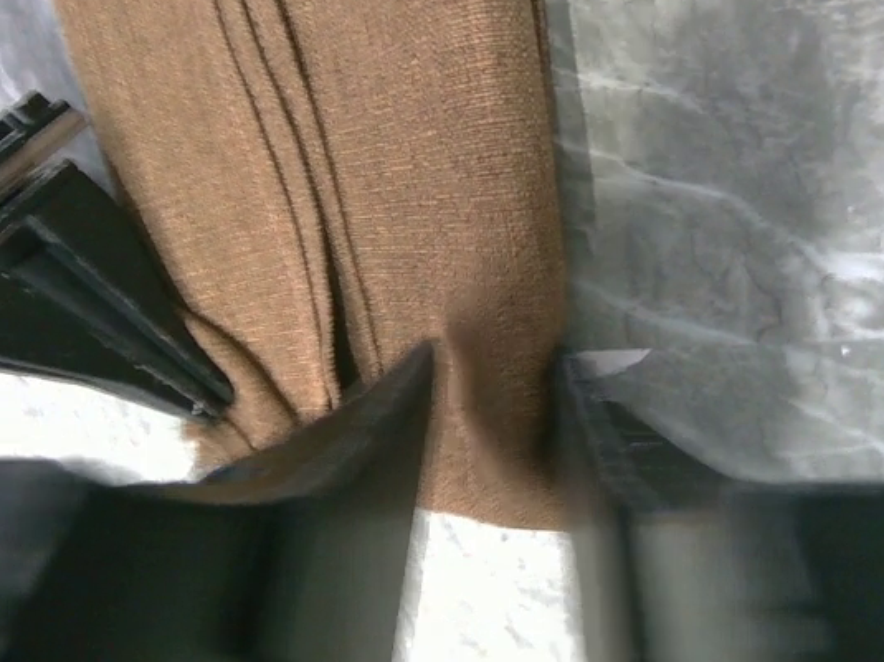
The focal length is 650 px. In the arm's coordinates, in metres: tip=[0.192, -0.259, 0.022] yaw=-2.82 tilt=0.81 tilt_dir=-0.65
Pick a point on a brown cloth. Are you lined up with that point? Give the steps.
Brown cloth: pixel (309, 56)
Spot straight below the gripper: (510, 351)
Gap right in the image: about -0.057 m
Gap up in the image: about 0.070 m
Image right, in the arm's axes = (cos(yaw), sin(yaw)) = (cos(-2.82), sin(-2.82)) = (-0.949, -0.316)
Image up, in the arm's axes = (-sin(yaw), cos(yaw)) = (0.316, -0.949)
Move = gap right * image right + gap up * image up = -0.057 * (-0.949, -0.316) + 0.070 * (0.316, -0.949) = (0.076, -0.048) m
New position = tip + move = (0.192, -0.259) + (0.076, -0.048) = (0.268, -0.307) m
Length of the move = sqrt(0.076^2 + (-0.048)^2) = 0.090 m
Lined up (within 0.02 m)? 0.090 >= 0.02, so no
